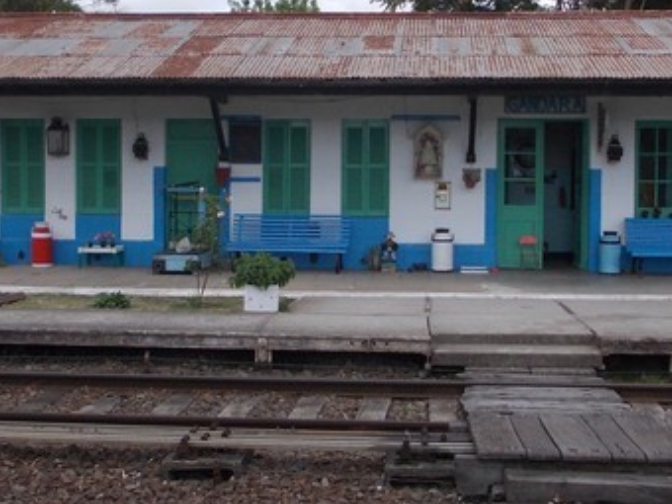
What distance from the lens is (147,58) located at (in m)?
14.8

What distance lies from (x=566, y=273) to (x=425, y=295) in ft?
11.3

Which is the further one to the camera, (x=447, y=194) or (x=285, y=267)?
(x=447, y=194)

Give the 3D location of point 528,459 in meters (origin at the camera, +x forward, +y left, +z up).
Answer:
(5.37, -1.14, -1.22)

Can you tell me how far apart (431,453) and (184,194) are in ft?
32.2

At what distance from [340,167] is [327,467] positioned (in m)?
9.05

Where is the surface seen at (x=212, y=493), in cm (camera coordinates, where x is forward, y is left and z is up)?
(563, 76, -149)

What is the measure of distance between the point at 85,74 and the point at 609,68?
316 inches

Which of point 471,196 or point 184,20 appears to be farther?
point 184,20

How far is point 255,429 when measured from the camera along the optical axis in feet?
22.2

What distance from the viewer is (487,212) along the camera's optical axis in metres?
14.6

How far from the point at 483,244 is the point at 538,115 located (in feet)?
7.40

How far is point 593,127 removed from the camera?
567 inches

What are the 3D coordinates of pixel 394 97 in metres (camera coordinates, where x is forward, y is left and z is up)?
(14.54, -0.95, 2.51)

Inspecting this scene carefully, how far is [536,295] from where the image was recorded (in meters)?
11.8

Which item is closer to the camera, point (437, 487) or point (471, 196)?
point (437, 487)

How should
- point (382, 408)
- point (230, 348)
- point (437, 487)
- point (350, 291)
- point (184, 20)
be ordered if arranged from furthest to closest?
point (184, 20)
point (350, 291)
point (230, 348)
point (382, 408)
point (437, 487)

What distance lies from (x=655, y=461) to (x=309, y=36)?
39.8 feet

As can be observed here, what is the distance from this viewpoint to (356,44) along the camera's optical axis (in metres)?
15.4

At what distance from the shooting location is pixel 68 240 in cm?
1527

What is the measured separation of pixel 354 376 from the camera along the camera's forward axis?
8.85 meters

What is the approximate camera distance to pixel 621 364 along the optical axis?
9220 millimetres

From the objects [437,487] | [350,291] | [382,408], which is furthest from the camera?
[350,291]
